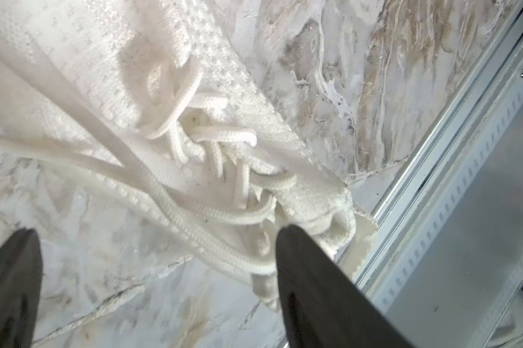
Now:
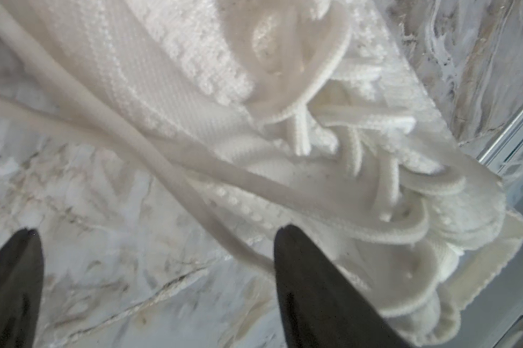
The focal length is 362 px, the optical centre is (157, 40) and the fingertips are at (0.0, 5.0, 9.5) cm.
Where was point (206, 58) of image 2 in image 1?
[106, 94]
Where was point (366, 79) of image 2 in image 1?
[216, 107]
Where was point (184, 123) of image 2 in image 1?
[98, 142]
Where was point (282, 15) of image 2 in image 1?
[163, 65]
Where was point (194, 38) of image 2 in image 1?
[97, 80]
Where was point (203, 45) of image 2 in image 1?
[104, 85]
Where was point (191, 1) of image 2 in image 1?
[98, 56]
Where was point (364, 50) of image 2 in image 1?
[223, 88]
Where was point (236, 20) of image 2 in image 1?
[134, 69]
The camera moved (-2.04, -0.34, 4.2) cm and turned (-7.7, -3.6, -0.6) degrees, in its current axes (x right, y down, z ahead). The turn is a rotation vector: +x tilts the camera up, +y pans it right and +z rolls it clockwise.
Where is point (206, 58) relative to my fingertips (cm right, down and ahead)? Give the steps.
In image 1: (106, 94)
Lens distortion: small
Corrected for the turn = (106, 94) rotated by (7.7, 3.6, 0.6) degrees = (129, 44)
Disparity in x = 129 − 206 = -77 px
Pixels from centre = 129 − 157 = -28 px
Depth = (focal length × move right − pixels from centre × move ahead) / disparity = (362 × (-2.04) − (-28) × 4.2) / (-77) = (-738.48 − (-117.6)) / (-77) = -620.88 / (-77) = 8.1 cm
Right of the camera = (x − centre x) × depth / focal length = (206 − 157) × 8.1 / 362 = 1.1 cm
Down from the camera = (y − centre y) × depth / focal length = (58 − 40) × 8.1 / 362 = 0.4 cm
Offset = (right, down, depth) − fingertips = (1.1, 0.4, 8.1) − (0.0, 5.0, 9.5) = (1.1, -4.6, -1.4) cm
Between the fingers? no
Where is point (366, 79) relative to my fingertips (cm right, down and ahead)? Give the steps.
In image 1: (216, 107)
Lens distortion: small
Corrected for the turn = (216, 107) rotated by (7.7, 3.6, 0.6) degrees = (238, 59)
Disparity in x = 238 − 366 = -128 px
Pixels from centre = 238 − 157 = 81 px
Depth = (focal length × move right − pixels from centre × move ahead) / disparity = (362 × (-2.04) − 81 × 4.2) / (-128) = (-738.48 − 340.2) / (-128) = -1078.68 / (-128) = 8.4 cm
Right of the camera = (x − centre x) × depth / focal length = (366 − 157) × 8.4 / 362 = 4.8 cm
Down from the camera = (y − centre y) × depth / focal length = (79 − 40) × 8.4 / 362 = 0.9 cm
Offset = (right, down, depth) − fingertips = (4.8, 0.9, 8.4) − (0.0, 5.0, 9.5) = (4.8, -4.1, -1.1) cm
Between the fingers? no
